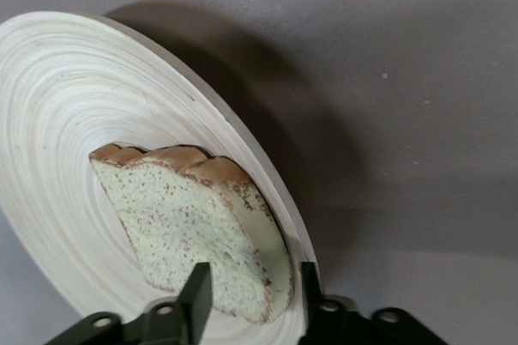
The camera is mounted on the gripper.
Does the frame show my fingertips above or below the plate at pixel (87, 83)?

In the frame, the fingertips are below the plate at pixel (87, 83).

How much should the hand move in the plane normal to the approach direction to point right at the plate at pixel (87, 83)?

The gripper should go 4.1 in to the left and 4.0 in up.

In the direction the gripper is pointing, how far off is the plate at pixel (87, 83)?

The plate at pixel (87, 83): 2.0 in.

